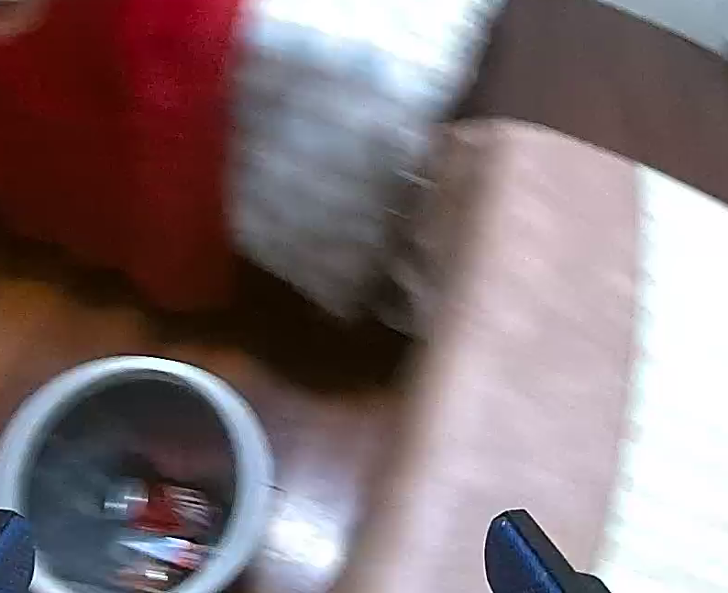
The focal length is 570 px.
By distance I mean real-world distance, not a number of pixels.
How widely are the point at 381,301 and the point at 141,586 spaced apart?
48.9cm

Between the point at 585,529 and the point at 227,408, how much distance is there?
0.315m

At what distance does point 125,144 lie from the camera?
23.28 inches

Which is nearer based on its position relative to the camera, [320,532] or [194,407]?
[194,407]

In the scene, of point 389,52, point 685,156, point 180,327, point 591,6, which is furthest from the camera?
point 591,6

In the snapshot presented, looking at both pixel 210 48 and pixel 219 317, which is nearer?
pixel 210 48

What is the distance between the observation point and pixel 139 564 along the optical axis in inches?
21.78

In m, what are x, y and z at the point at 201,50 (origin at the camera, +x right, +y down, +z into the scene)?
(-0.155, -0.255, 0.518)

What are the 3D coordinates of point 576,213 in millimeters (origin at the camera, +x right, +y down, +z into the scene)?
(181, -72, 449)

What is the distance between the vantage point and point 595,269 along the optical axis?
411 mm

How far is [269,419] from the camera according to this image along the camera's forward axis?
2.492 feet

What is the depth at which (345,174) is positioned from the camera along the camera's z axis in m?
0.556

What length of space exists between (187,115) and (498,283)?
37.1 centimetres

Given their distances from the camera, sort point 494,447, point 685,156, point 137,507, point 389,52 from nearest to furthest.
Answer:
point 494,447 → point 389,52 → point 137,507 → point 685,156

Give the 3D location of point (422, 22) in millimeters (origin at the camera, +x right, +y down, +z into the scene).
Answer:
(72, -288, 545)

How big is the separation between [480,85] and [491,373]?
1.277m

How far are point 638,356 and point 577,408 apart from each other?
0.248 ft

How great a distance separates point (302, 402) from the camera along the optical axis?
2.567 feet

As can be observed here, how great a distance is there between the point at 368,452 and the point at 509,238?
1.413ft

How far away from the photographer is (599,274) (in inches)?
16.11

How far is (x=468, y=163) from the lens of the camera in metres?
0.560

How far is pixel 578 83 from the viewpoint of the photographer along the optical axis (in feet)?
5.063

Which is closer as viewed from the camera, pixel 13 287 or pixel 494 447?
pixel 494 447
